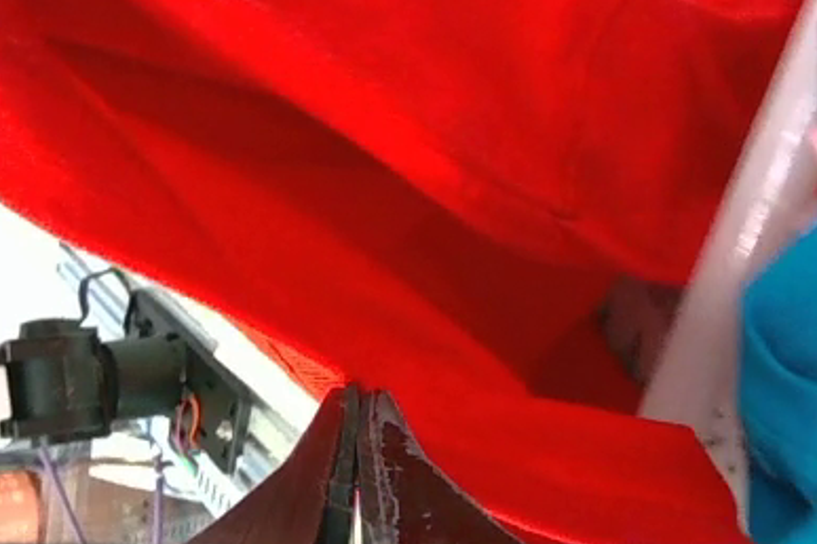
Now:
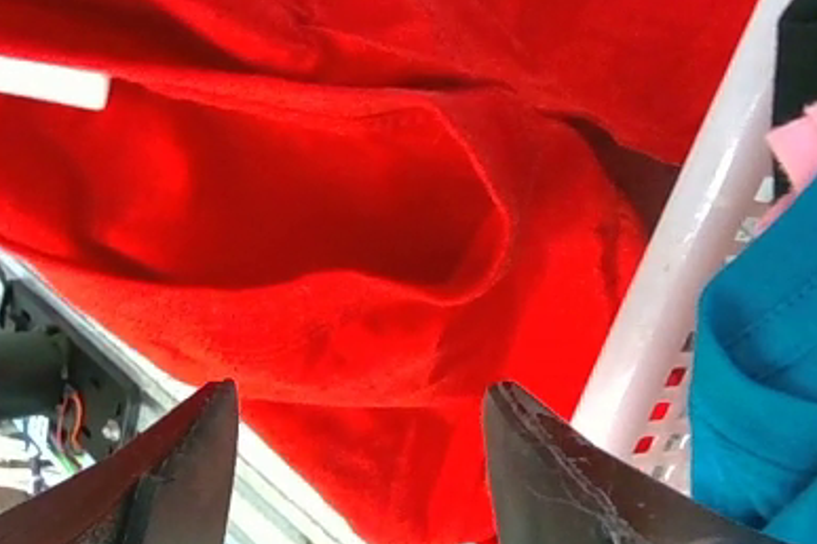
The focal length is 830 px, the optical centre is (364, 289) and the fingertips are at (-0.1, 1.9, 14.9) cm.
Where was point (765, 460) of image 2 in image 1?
[808, 451]
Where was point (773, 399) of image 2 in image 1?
[815, 391]
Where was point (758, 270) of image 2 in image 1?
[801, 270]
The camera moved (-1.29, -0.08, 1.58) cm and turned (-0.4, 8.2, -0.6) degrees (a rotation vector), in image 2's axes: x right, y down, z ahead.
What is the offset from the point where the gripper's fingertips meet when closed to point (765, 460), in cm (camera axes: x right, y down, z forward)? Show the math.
Match in image 1: (808, 451)
Lens distortion: small
Without the rotation = (808, 451) rotated by (0.4, -8.2, 0.6) degrees = (663, 439)
Parallax in x = 663 - 765 = -102 px
Pixels from centre = 663 - 364 = 299 px
Depth = (focal length * move right - pixels from centre * move ahead) / parallax = (830 * (-1.29) - 299 * 1.58) / (-102) = (-1070.7 - 472.42) / (-102) = -1543.12 / (-102) = 15.1 cm
Right of the camera = (x - centre x) * depth / focal length = (765 - 364) * 15.1 / 830 = 7.3 cm
Down from the camera = (y - centre y) * depth / focal length = (460 - 289) * 15.1 / 830 = 3.1 cm
From the fingertips = (right, down, depth) - fingertips = (7.3, 3.1, 15.1) - (-0.1, 1.9, 14.9) = (7.4, 1.2, 0.2) cm
Between the fingers? no
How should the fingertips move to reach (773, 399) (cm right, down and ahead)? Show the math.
Match in image 1: (815, 391)
Lens distortion: small
Without the rotation = (815, 391) rotated by (0.4, -8.2, 0.6) degrees = (670, 383)
Parallax in x = 670 - 773 = -103 px
Pixels from centre = 670 - 364 = 306 px
Depth = (focal length * move right - pixels from centre * move ahead) / parallax = (830 * (-1.29) - 306 * 1.58) / (-103) = (-1070.7 - 483.48) / (-103) = -1554.18 / (-103) = 15.1 cm
Right of the camera = (x - centre x) * depth / focal length = (773 - 364) * 15.1 / 830 = 7.4 cm
Down from the camera = (y - centre y) * depth / focal length = (399 - 289) * 15.1 / 830 = 2.0 cm
From the fingertips = (right, down, depth) - fingertips = (7.4, 2.0, 15.1) - (-0.1, 1.9, 14.9) = (7.5, 0.1, 0.2) cm
Between the fingers? no
